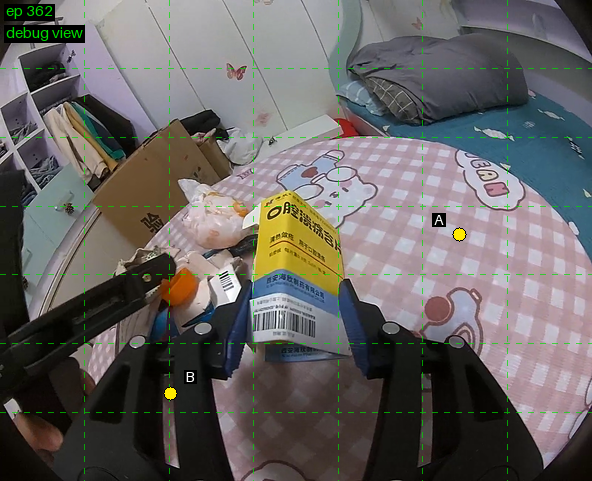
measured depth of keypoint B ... 12.3cm.
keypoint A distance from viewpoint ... 12.6cm.
